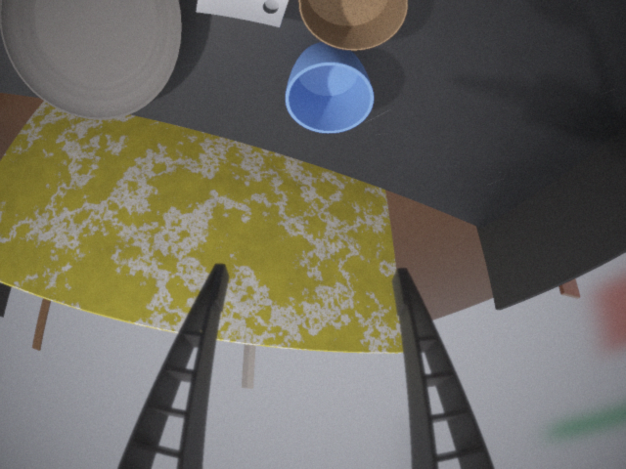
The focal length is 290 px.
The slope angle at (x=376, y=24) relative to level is 85 deg.
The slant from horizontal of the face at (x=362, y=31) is 86 deg.
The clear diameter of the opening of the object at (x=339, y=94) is 72 millimeters.
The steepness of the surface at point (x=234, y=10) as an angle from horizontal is 0 deg.
